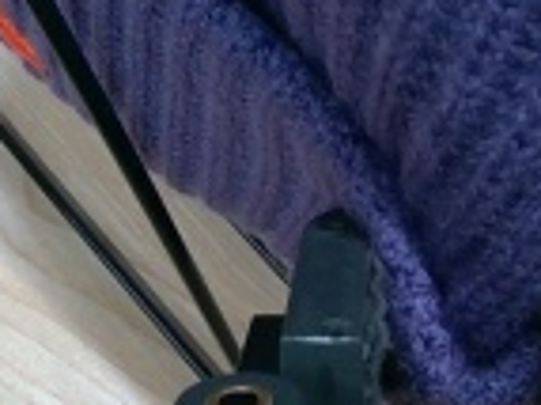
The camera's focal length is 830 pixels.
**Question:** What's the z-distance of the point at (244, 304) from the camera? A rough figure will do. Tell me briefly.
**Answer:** Approximately 22 cm.

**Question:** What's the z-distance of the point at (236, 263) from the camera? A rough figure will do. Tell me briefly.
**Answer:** Approximately 22 cm.

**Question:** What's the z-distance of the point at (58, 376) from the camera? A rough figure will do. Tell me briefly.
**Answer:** Approximately 21 cm.

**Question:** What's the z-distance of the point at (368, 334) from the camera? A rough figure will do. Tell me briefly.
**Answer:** Approximately 8 cm.

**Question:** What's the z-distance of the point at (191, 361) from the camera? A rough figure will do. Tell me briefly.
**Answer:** Approximately 21 cm.

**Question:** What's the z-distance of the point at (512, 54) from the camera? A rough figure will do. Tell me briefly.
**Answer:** Approximately 6 cm.

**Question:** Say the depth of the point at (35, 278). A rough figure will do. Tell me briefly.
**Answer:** Around 22 cm.

